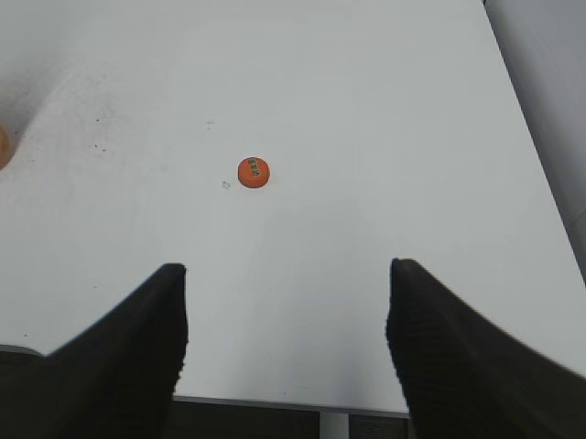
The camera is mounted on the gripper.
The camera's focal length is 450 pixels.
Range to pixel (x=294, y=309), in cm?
around 35.3 centimetres
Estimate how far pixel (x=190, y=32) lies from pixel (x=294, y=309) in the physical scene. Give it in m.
around 0.370 metres
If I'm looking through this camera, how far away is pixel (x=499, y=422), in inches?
around 2.5 inches
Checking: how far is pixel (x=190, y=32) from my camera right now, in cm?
around 54.6 centimetres
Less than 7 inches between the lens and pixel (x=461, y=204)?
no
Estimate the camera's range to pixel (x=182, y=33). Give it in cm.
around 54.3 centimetres
